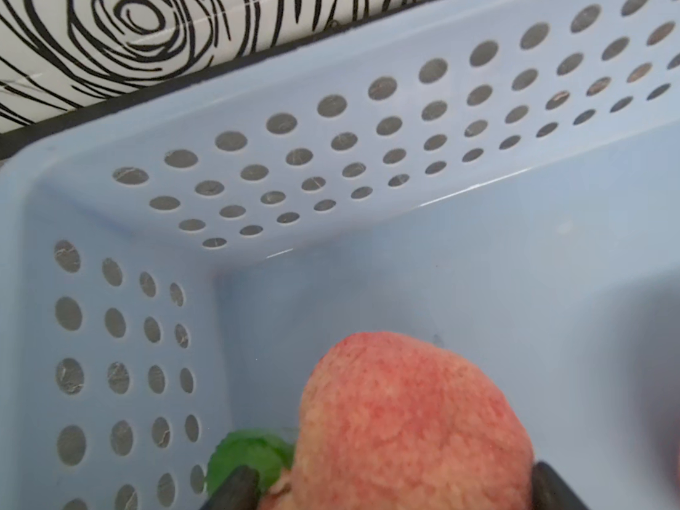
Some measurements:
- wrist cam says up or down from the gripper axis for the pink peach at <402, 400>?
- up
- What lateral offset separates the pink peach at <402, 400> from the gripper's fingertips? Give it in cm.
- right by 0.3 centimeters
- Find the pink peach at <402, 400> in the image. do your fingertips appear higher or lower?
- lower
